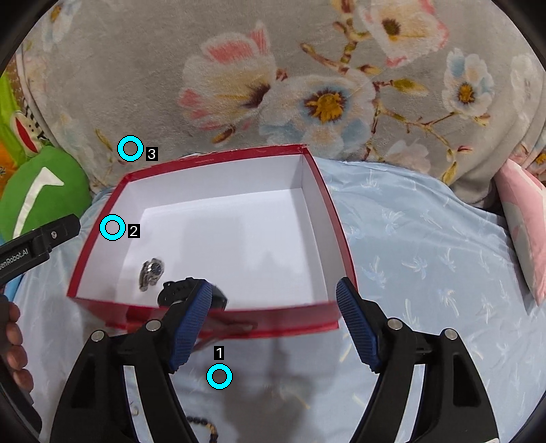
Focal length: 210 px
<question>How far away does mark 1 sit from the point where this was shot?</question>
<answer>Maybe 18.5 centimetres.</answer>
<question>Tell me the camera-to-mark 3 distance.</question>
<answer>It's roughly 36.4 centimetres from the lens.</answer>
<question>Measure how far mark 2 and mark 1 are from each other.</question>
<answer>27.5 centimetres</answer>
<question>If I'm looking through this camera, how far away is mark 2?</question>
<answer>Maybe 27.0 centimetres.</answer>
